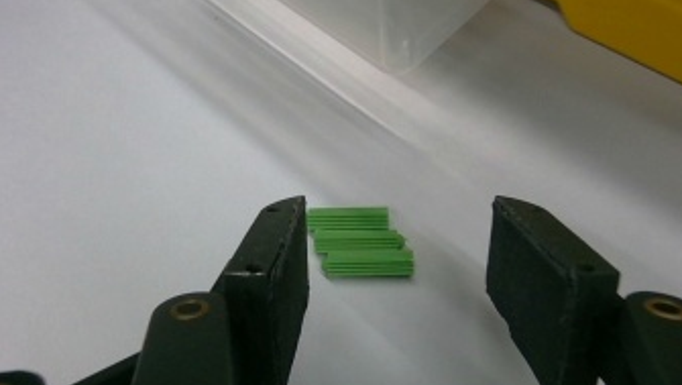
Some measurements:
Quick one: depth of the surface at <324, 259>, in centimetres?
12.2 centimetres.
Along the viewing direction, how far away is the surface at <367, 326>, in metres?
0.116 metres.
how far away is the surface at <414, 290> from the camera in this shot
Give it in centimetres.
11.9 centimetres.
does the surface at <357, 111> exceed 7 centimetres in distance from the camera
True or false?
True.
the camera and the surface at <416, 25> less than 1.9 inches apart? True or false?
False.
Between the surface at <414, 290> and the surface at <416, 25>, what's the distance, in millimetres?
69 millimetres.
